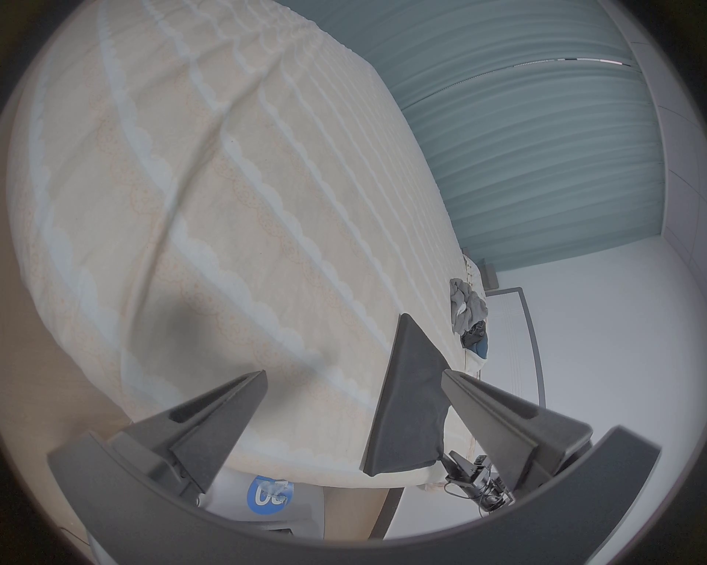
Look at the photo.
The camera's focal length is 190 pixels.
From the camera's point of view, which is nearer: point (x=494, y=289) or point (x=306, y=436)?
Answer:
Point (x=306, y=436), by the look of it.
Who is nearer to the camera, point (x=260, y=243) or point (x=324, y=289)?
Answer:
Going with point (x=260, y=243).
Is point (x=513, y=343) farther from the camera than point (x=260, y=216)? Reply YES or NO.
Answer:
YES
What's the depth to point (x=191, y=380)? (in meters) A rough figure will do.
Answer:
Its depth is about 0.08 metres.
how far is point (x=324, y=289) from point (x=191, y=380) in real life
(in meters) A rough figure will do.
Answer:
~0.13 metres
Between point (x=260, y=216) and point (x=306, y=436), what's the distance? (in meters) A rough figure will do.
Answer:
It comes to 0.18 metres.
